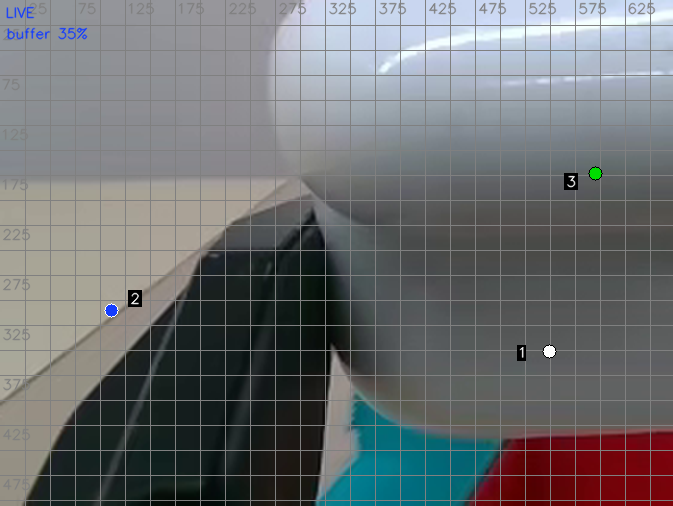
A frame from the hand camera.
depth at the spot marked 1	89 mm
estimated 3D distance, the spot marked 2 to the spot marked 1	493 mm
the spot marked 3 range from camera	71 mm
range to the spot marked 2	560 mm
